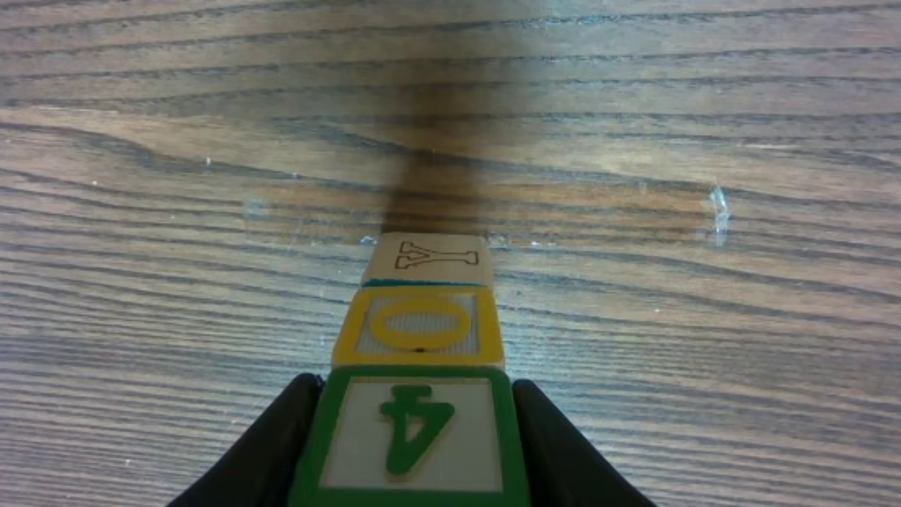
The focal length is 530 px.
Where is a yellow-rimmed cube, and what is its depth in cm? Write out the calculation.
Pixel: (429, 326)
Opposite edges: (344, 326), (497, 326)
Size in the image = 497 − 344 = 153 px
Actual size ≈ 2.8 cm
Distance from the camera = focal length × actual size ÷ size in the image = 530 × 2.8 ÷ 153 = 9.7 cm
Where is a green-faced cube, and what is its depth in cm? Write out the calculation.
Pixel: (414, 444)
Opposite edges: (310, 436), (518, 436)
Size in the image = 518 − 310 = 208 px
Actual size ≈ 2.9 cm
Distance from the camera = focal length × actual size ÷ size in the image = 530 × 2.9 ÷ 208 = 7.4 cm
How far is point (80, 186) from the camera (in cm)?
14.9
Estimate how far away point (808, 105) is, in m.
0.130
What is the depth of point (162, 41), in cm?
13.6
